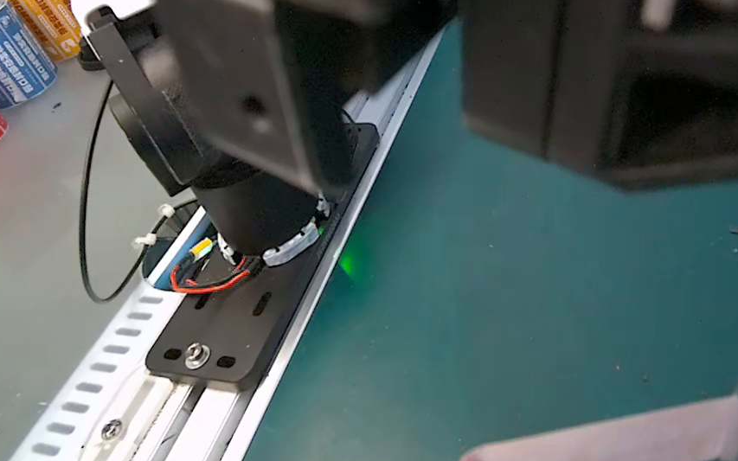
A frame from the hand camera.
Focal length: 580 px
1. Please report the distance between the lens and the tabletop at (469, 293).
Roughly 317 millimeters.
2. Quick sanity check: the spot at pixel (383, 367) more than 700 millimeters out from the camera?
No.
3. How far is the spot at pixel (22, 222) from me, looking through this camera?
Roughly 507 millimeters.
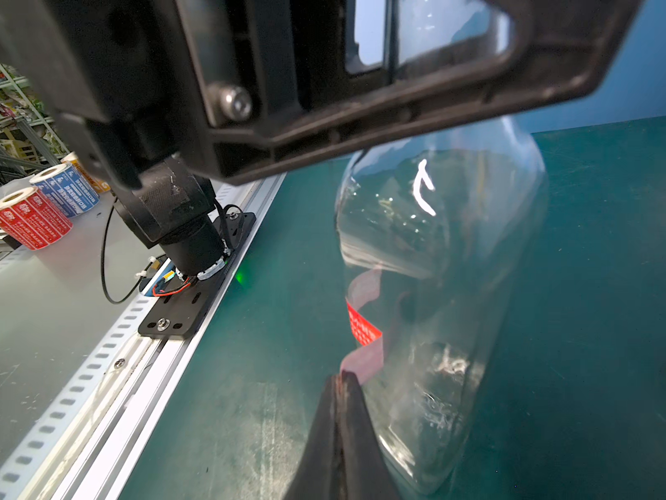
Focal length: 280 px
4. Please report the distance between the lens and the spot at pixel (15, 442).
Roughly 272 millimeters.
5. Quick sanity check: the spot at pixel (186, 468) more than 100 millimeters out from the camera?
Yes.
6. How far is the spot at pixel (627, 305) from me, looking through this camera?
Roughly 238 millimeters.
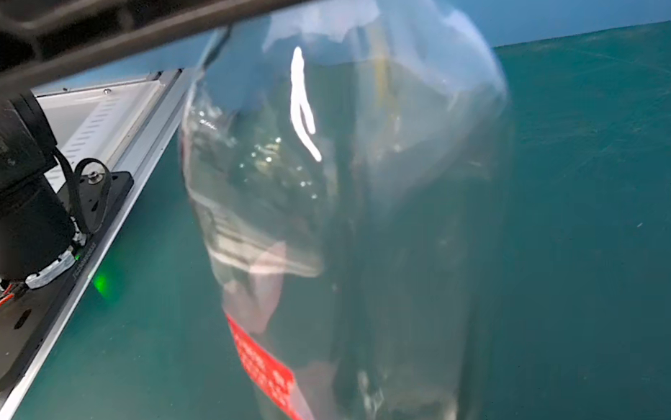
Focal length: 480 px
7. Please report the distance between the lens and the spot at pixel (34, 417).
Roughly 278 millimeters.
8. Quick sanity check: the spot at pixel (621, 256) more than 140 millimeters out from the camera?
Yes.
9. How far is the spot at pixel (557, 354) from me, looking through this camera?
Roughly 260 millimeters.
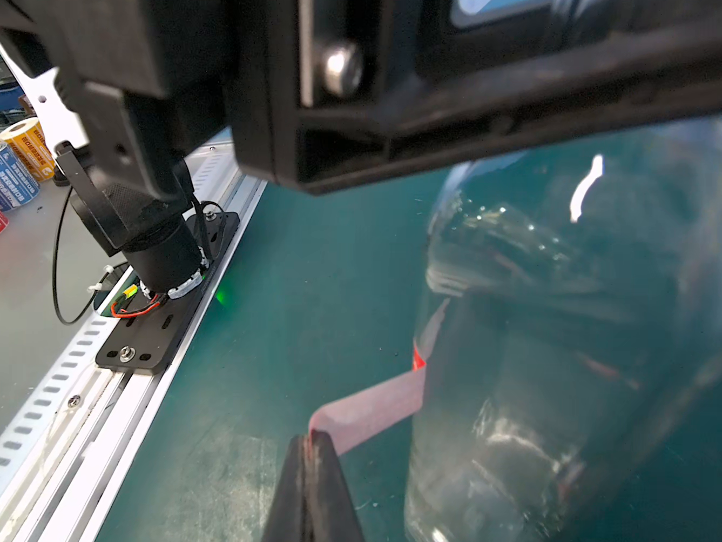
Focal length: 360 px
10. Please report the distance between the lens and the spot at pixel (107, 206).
Roughly 248 millimeters.
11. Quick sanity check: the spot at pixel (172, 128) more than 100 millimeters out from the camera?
No.
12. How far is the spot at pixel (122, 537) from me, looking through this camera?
Roughly 214 millimeters.
